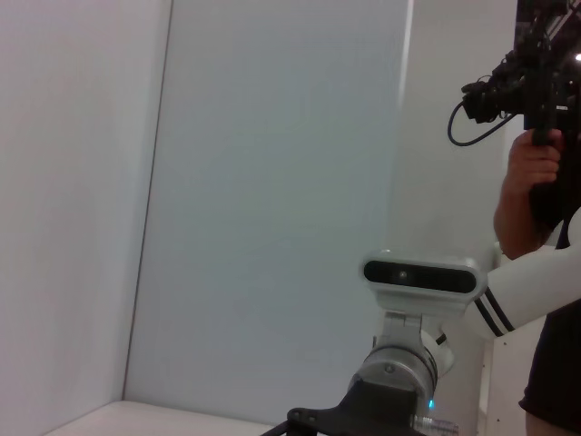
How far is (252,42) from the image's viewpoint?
0.88m

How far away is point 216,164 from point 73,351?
1.128ft

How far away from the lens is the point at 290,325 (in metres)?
0.84

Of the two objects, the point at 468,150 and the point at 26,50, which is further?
the point at 468,150

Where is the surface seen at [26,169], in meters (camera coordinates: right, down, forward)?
(-0.278, -0.055, 0.603)

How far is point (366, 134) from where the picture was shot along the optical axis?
835 millimetres

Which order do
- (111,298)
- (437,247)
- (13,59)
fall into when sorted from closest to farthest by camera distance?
(13,59), (111,298), (437,247)

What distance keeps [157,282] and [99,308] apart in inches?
4.80

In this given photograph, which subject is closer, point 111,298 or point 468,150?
point 111,298

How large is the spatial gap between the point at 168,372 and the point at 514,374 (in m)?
1.05

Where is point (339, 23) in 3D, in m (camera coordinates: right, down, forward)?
(0.085, -0.304, 0.855)

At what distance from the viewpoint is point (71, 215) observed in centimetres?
69.4

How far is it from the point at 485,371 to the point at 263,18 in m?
1.12

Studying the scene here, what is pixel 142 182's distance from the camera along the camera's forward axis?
88.0cm

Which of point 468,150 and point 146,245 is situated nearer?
point 146,245

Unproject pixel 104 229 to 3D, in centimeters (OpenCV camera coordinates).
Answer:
(-25.2, 1.2, 78.0)

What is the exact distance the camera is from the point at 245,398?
2.790ft

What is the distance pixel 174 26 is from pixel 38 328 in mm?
519

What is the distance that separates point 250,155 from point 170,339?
0.32 metres

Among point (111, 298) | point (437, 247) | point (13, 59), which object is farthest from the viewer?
point (437, 247)

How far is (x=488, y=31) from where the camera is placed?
176.4 centimetres

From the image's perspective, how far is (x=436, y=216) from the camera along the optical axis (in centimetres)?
171.6

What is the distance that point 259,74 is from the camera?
87.4 cm
